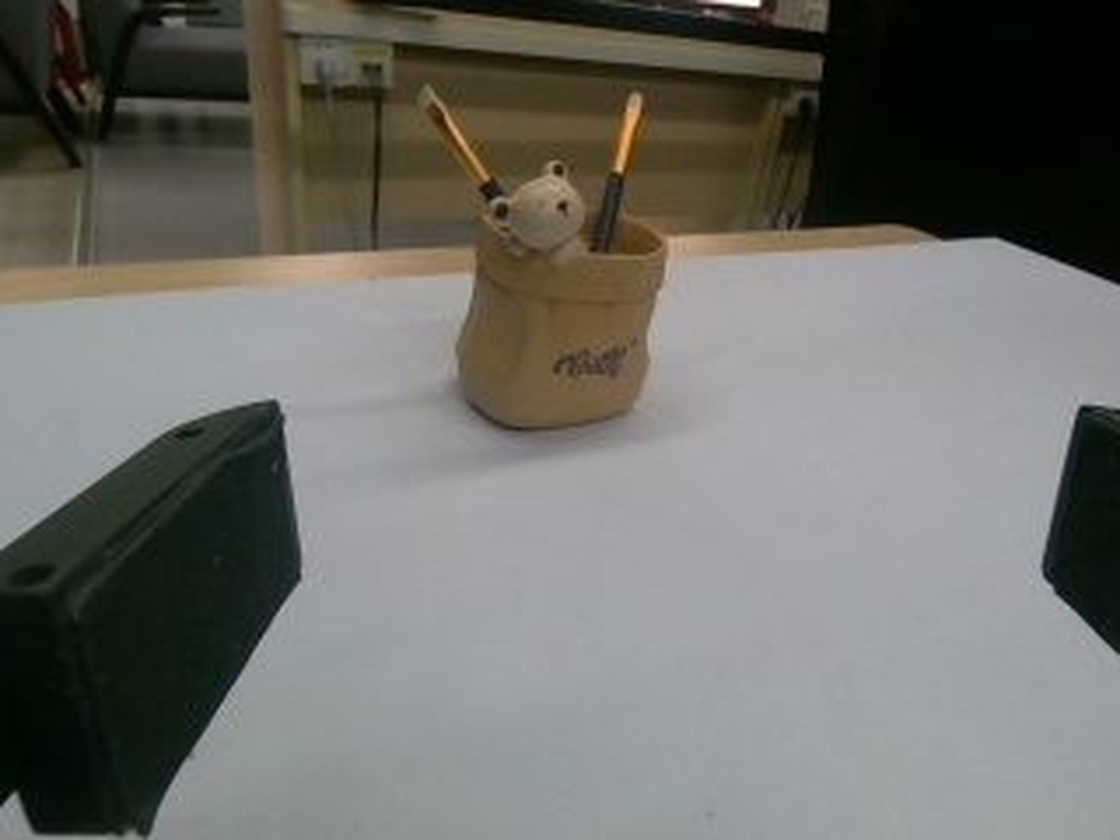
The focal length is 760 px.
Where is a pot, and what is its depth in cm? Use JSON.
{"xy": [558, 323], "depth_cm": 29.4}
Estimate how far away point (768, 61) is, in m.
1.765
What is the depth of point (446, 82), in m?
1.546
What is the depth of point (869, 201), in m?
1.541
